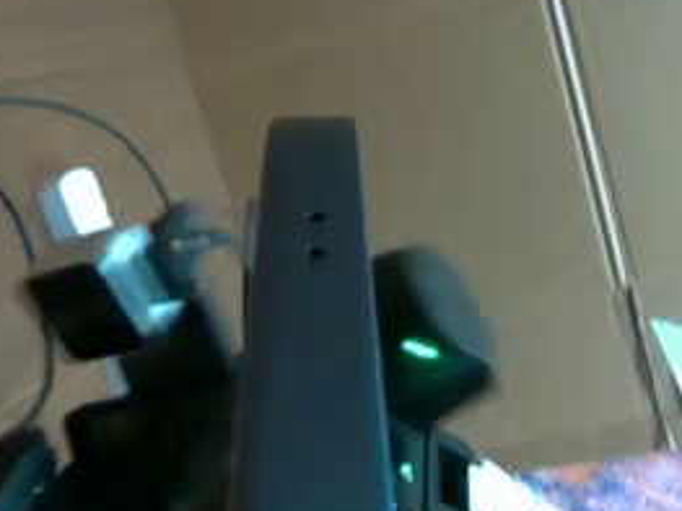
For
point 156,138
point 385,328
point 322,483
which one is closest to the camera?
point 322,483

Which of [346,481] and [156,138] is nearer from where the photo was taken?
[346,481]

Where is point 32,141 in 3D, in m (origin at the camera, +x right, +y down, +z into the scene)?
(-0.249, -0.092, 0.666)

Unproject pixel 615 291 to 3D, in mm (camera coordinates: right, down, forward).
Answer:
(324, 41, 1011)

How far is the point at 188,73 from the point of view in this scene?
1.02 meters

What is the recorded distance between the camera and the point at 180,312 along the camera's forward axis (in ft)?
1.02

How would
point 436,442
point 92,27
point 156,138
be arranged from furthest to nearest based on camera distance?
point 156,138
point 92,27
point 436,442

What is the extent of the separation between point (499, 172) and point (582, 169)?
0.09m

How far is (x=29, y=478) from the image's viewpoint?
1.004 ft

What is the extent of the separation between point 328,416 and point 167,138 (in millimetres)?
866

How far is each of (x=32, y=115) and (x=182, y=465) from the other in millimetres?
460

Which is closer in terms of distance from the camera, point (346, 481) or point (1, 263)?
point (346, 481)

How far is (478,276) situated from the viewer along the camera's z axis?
1035 mm

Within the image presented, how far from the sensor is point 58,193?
656 mm

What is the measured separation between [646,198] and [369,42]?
0.36 metres

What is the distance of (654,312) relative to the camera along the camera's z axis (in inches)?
39.80

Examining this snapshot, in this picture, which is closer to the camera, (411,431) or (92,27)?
(411,431)

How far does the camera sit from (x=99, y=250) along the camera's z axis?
0.29 meters

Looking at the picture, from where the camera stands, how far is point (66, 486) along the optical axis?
1.056 ft

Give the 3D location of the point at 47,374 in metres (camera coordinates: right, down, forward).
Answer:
(-0.216, 0.087, 0.619)

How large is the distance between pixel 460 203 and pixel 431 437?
2.038ft

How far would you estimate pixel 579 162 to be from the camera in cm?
97.2

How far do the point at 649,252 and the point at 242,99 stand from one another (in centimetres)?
51.5
